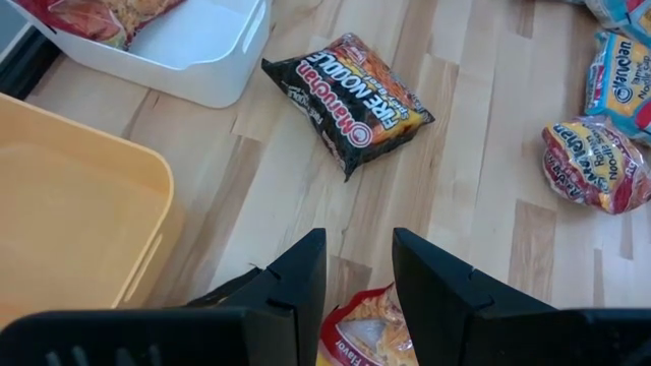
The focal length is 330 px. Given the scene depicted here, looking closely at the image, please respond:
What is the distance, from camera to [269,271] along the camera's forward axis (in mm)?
74

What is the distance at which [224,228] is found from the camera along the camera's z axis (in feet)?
0.968

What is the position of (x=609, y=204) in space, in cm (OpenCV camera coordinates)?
(27.6, 1.7, 31.9)

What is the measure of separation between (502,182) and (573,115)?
0.145 m

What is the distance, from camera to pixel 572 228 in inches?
13.56

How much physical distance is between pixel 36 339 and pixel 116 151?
9.61 inches

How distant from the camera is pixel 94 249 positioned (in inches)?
10.68

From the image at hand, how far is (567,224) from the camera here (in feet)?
1.133

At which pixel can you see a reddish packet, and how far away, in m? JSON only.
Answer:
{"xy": [362, 325], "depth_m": 0.257}

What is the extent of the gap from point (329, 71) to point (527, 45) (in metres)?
0.296

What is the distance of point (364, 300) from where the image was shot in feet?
0.875

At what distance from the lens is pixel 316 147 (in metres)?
0.334

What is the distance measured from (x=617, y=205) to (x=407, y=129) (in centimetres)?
22.3

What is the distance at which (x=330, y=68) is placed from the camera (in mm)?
308

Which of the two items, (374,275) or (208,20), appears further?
(208,20)

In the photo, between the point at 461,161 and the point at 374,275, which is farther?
the point at 461,161

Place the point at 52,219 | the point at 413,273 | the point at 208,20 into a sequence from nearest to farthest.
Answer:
1. the point at 413,273
2. the point at 52,219
3. the point at 208,20

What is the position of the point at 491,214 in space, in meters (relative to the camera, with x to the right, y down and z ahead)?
(0.168, 0.028, 0.337)
